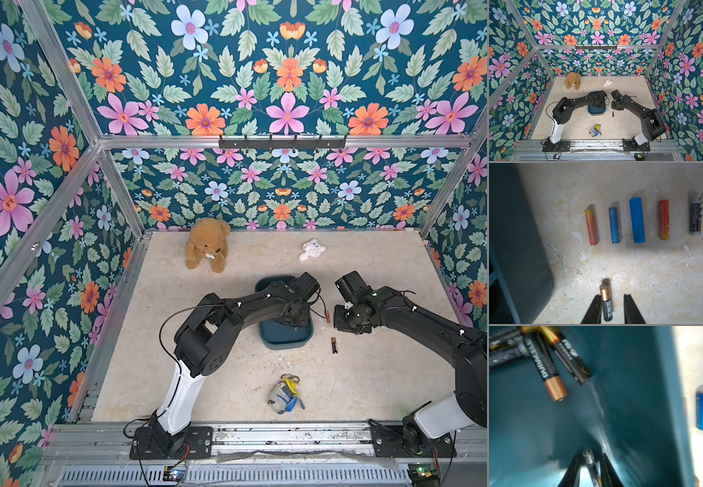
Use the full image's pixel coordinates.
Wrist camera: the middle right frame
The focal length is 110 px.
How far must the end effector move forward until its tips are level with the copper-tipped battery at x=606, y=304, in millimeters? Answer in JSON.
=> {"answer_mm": 32}
